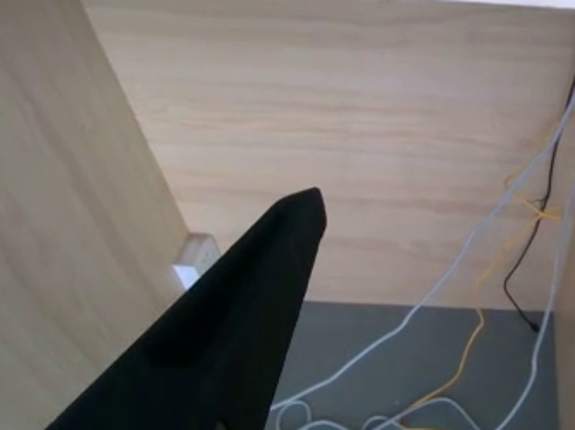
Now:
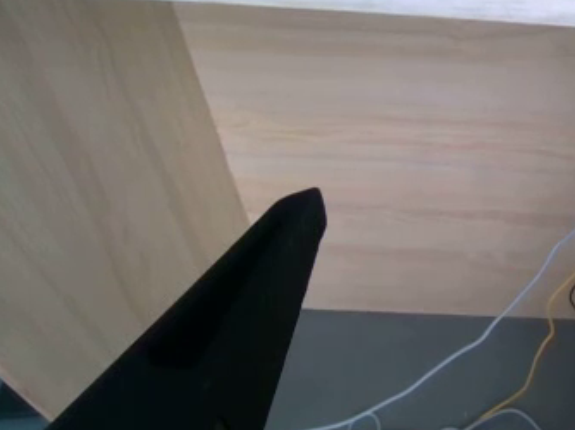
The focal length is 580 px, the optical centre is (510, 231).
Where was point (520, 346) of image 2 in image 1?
[449, 336]
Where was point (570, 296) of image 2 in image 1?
[504, 286]
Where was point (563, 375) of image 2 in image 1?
[498, 365]
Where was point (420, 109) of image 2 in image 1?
[335, 95]
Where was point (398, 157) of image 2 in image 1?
[319, 144]
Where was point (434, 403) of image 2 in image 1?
[367, 391]
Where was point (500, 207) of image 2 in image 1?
[426, 195]
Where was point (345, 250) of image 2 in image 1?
hidden
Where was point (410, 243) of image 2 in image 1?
[341, 231]
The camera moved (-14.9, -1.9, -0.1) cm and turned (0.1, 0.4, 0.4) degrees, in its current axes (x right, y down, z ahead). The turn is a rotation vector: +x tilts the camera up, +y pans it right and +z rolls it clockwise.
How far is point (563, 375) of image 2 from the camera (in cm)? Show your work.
In image 1: (498, 365)
Lens distortion: small
Without the rotation = (498, 365) rotated by (-0.1, -0.4, -0.4) degrees = (495, 366)
Disparity in x = 495 - 563 = -68 px
Pixels from centre = 495 - 510 = -15 px
Depth = (focal length * move right - pixels from centre * move ahead) / disparity = (580 * (-14.9) - (-15) * (-0.1)) / (-68) = (-8642 - 1.5) / (-68) = -8643.5 / (-68) = 127.1 cm
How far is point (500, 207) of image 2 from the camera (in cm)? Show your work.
In image 1: (426, 195)
Lens distortion: small
Without the rotation = (426, 195) rotated by (-0.1, -0.4, -0.4) degrees = (422, 197)
Disparity in x = 422 - 500 = -78 px
Pixels from centre = 422 - 510 = -88 px
Depth = (focal length * move right - pixels from centre * move ahead) / disparity = (580 * (-14.9) - (-88) * (-0.1)) / (-78) = (-8642 - 8.8) / (-78) = -8650.8 / (-78) = 110.9 cm
